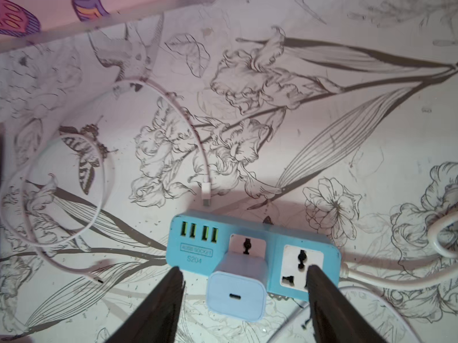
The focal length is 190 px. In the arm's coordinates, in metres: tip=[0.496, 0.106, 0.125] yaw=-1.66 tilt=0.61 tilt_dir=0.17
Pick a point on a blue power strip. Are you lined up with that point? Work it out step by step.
Blue power strip: pixel (201, 231)
Spot straight below the gripper: (260, 240)
Gap right in the picture: about -0.057 m
Gap up in the picture: about 0.005 m
Picture right, in the arm's axes = (cos(yaw), sin(yaw)) = (cos(-1.66), sin(-1.66)) = (-0.089, -0.996)
Picture up, in the arm's axes = (-sin(yaw), cos(yaw)) = (0.996, -0.089)
Move = gap right * picture right + gap up * picture up = -0.057 * (-0.089, -0.996) + 0.005 * (0.996, -0.089) = (0.010, 0.056) m
Goal = tip + move = (0.496, 0.106) + (0.010, 0.056) = (0.506, 0.162) m
Length of the move = sqrt(0.010^2 + 0.056^2) = 0.057 m
Lined up (within 0.02 m)? 0.057 >= 0.02, so no
